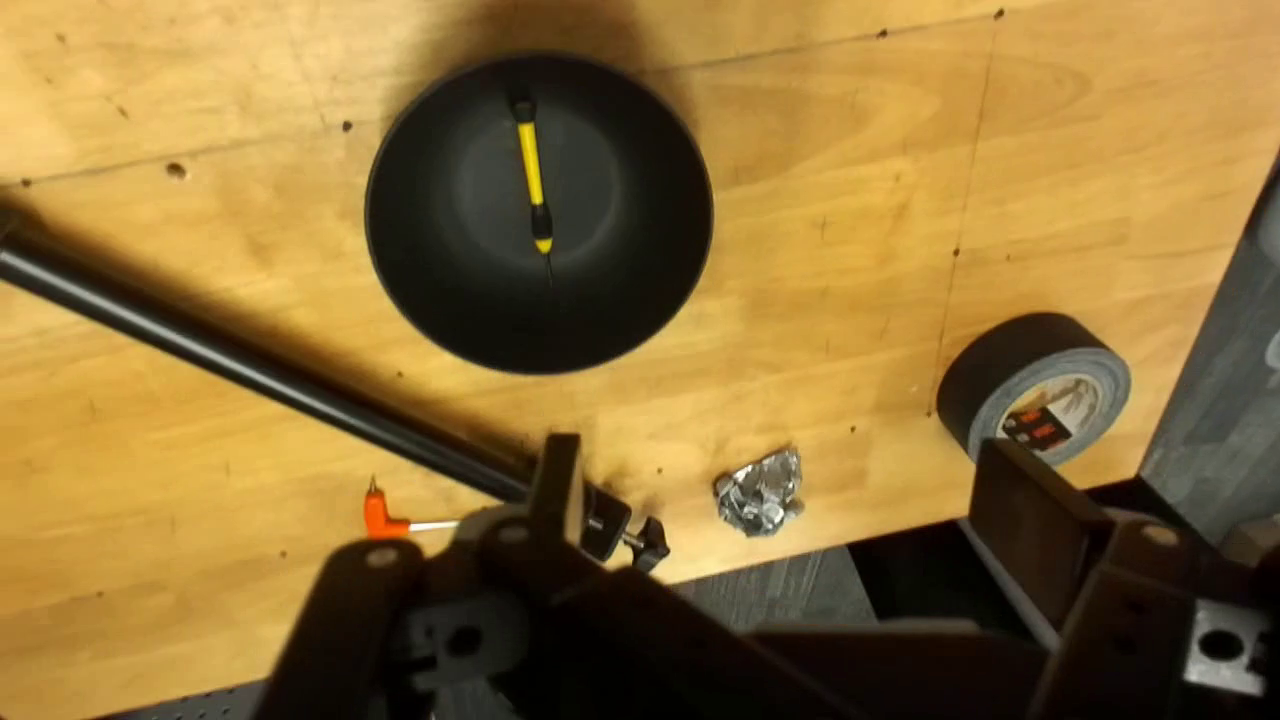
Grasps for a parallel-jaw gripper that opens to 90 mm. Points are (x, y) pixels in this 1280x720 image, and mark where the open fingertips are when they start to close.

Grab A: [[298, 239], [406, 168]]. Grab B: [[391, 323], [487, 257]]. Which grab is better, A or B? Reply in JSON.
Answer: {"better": "B", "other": "slips"}

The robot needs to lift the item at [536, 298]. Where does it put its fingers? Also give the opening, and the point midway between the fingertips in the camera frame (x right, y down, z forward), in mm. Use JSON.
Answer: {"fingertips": [[338, 103], [493, 158]], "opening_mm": 73, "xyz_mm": [-106, -110, 348]}

